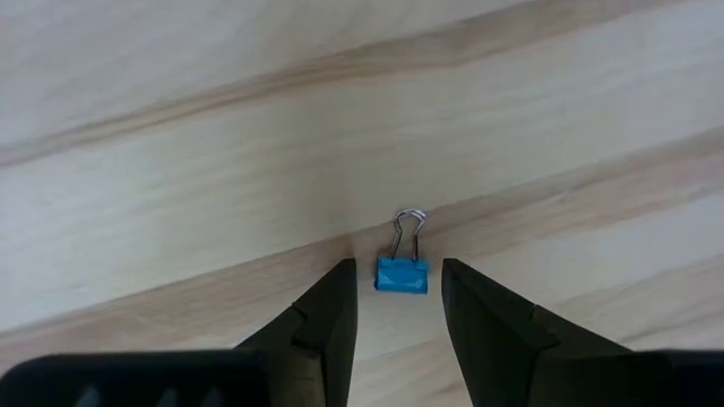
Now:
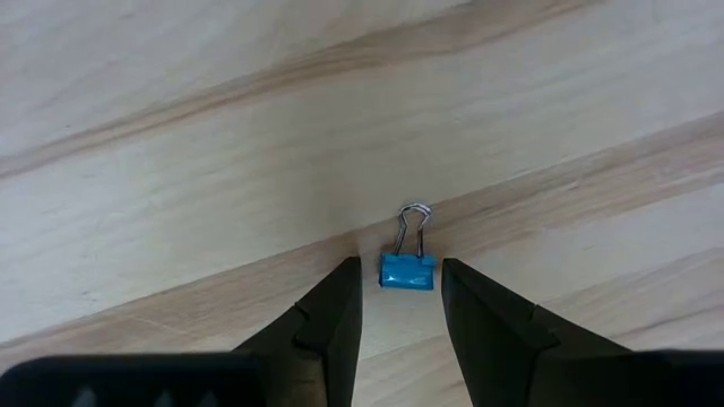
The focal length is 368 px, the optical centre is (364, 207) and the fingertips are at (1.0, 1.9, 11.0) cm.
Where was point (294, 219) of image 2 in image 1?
[291, 221]
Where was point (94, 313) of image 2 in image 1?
[84, 308]
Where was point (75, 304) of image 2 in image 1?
[65, 298]
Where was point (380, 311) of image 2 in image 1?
[375, 314]
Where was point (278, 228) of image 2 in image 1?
[275, 229]
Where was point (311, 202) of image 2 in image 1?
[312, 205]
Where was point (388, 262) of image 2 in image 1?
[383, 266]
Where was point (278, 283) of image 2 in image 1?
[273, 283]
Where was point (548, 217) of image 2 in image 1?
[536, 227]
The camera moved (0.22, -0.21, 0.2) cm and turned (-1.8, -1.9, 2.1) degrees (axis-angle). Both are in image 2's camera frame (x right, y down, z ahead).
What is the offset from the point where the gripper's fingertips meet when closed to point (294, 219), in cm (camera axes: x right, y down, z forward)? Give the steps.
In image 1: (291, 221)
Lens distortion: small
With the camera's turn undone = (291, 221) rotated by (1.8, 1.9, -2.1) degrees = (304, 212)
Shift in x = 304 - 294 = 10 px
Pixels from centre = 304 - 364 = -60 px
Depth = (focal length * move right - pixels from centre * move ahead) / shift = (368 * 0.22 - (-60) * 0.2) / 10 = (80.96 - (-12)) / 10 = 92.96 / 10 = 9.3 cm
Right of the camera = (x - centre x) * depth / focal length = (294 - 364) * 9.3 / 368 = -1.8 cm
Down from the camera = (y - centre y) * depth / focal length = (219 - 207) * 9.3 / 368 = 0.3 cm
Offset = (right, down, depth) - fingertips = (-1.8, 0.3, 9.3) - (1.0, 1.9, 11.0) = (-2.8, -1.6, -1.7) cm
Between the fingers? no
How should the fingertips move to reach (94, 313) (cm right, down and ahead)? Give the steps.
In image 1: (84, 308)
Lens distortion: small
With the camera's turn undone = (84, 308) rotated by (1.8, 1.9, -2.1) degrees = (109, 303)
Shift in x = 109 - 94 = 15 px
Pixels from centre = 109 - 364 = -255 px
Depth = (focal length * move right - pixels from centre * move ahead) / shift = (368 * 0.22 - (-255) * 0.2) / 15 = (80.96 - (-51)) / 15 = 131.96 / 15 = 8.8 cm
Right of the camera: about -6.6 cm
Down from the camera: about 2.6 cm
Offset = (right, down, depth) - fingertips = (-6.6, 2.6, 8.8) - (1.0, 1.9, 11.0) = (-7.6, 0.7, -2.2) cm
Between the fingers? no
